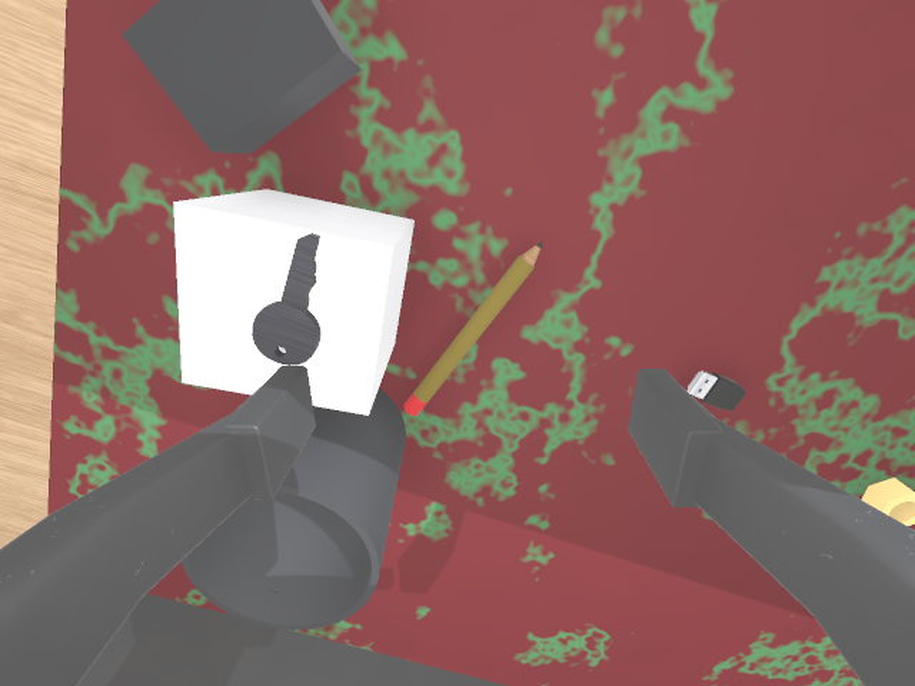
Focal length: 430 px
Along the gripper's pointing direction, the mug lies ahead of the fingertips by 37 mm.
Expressed in the hand's own frame, the displacement to the nut is 251 mm right, 108 mm down and 81 mm forward.
To line the gripper up with the box at (252, 276), it needs to move 74 mm left.
